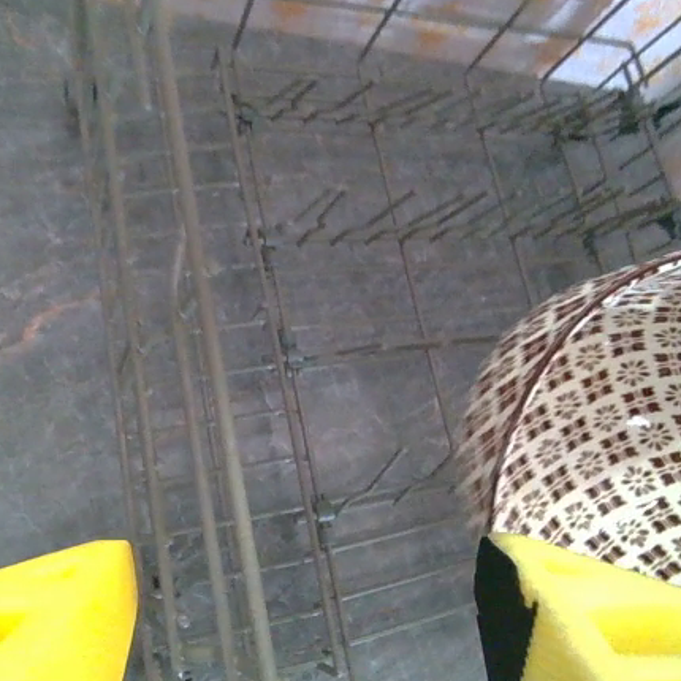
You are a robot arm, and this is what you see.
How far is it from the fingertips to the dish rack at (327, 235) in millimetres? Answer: 421
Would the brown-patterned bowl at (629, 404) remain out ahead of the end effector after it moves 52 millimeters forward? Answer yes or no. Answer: yes
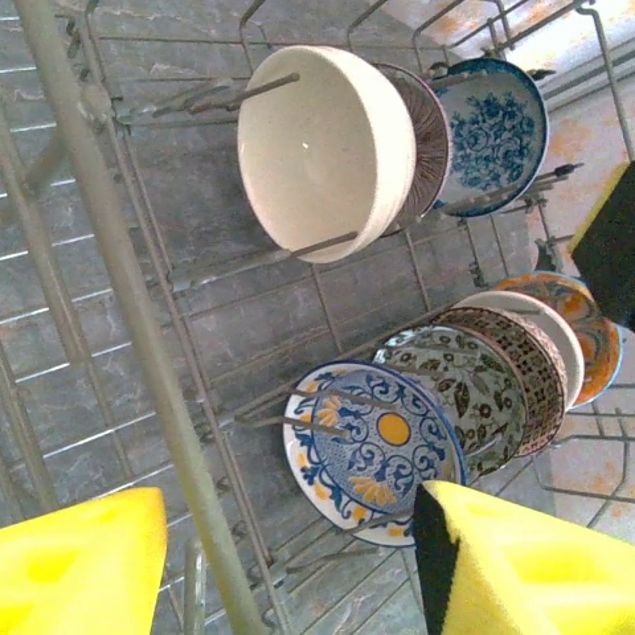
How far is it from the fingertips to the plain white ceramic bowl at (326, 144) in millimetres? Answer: 243
